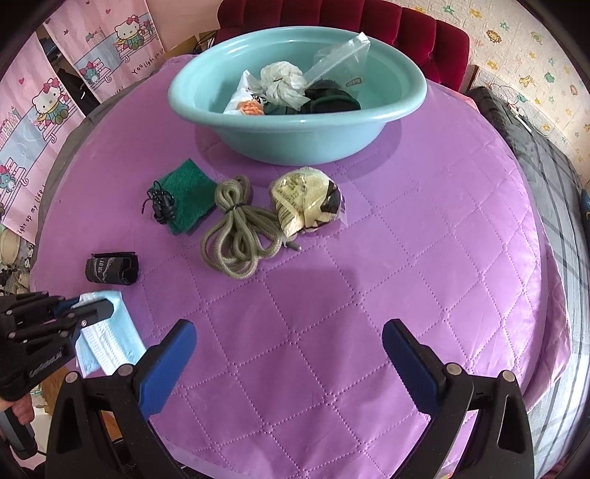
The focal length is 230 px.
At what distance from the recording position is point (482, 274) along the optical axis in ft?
0.55

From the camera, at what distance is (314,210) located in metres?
0.17

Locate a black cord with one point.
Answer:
(160, 205)

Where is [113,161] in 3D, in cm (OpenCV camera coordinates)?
(-28.2, -15.1, 25.6)

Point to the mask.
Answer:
(107, 338)

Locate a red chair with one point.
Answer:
(368, 18)

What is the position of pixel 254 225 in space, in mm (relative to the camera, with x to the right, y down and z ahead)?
(-31, -25, 188)

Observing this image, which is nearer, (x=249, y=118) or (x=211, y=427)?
(x=249, y=118)

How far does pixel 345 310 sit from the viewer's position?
0.574 ft

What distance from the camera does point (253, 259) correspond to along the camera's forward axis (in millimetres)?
177

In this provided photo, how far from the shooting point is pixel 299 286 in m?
0.19

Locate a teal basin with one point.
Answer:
[295, 125]

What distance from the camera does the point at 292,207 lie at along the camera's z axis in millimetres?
169

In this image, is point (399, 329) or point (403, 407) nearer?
point (399, 329)

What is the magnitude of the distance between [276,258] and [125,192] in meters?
0.23

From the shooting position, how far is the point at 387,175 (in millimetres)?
214

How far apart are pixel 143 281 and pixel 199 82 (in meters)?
0.24

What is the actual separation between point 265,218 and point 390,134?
0.19 m

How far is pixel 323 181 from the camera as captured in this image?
0.17 metres

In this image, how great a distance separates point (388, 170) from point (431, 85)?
296 mm

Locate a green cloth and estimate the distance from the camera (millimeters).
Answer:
(192, 184), 220 millimeters
